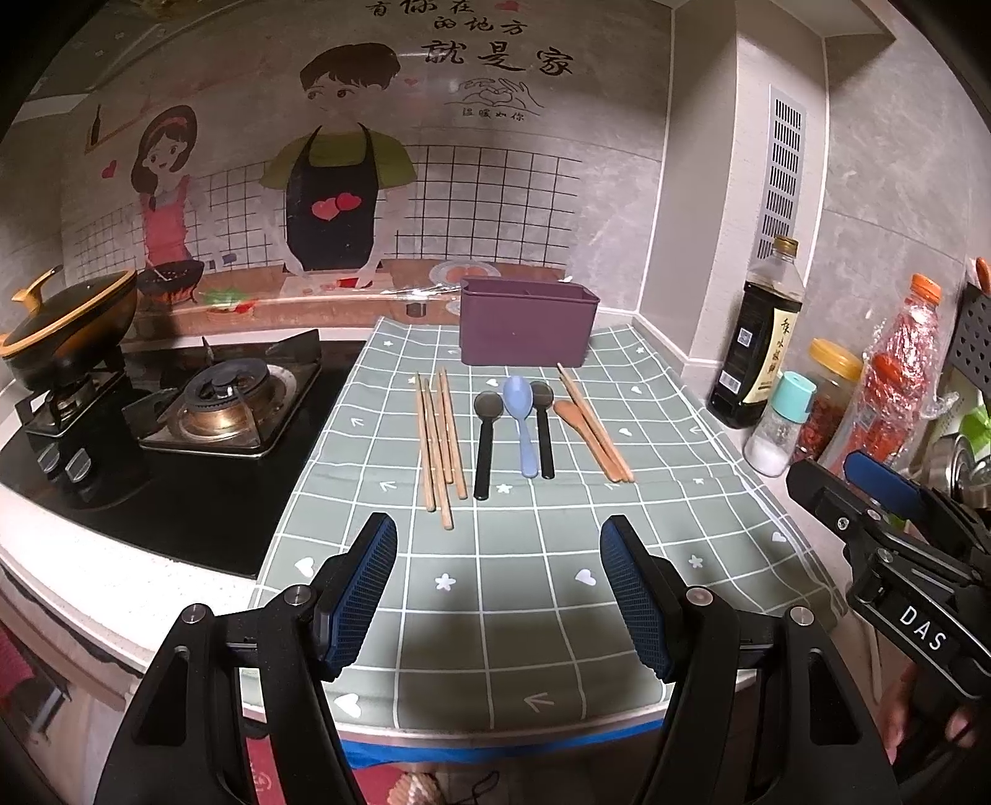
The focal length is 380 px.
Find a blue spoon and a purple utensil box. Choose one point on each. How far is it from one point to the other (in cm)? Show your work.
Blue spoon: at (518, 392), depth ~ 43.2 cm
Purple utensil box: at (514, 322), depth ~ 49.7 cm
Offset in the image plane ~ 9.8 cm
Depth offset = 49.7 - 43.2 = 6.5 cm
Distance = sqrt(offset in the image plane**2 + depth offset**2) = sqrt(9.8**2 + 6.5**2) = 11.8 cm
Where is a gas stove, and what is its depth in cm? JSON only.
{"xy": [180, 454], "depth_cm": 30.2}
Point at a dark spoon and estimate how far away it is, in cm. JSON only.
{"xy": [487, 404], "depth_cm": 44.0}
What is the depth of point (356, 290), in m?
0.59
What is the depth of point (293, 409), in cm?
38.6
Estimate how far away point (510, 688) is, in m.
0.18
